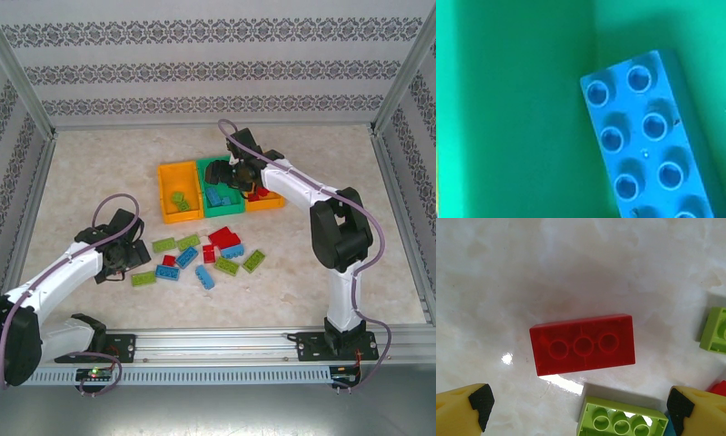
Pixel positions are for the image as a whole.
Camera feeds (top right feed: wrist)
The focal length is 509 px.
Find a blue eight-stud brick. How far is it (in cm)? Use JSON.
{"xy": [650, 151], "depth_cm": 17.2}
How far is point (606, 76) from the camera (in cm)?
17.9
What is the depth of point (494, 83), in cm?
14.8
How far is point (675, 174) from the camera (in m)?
0.167
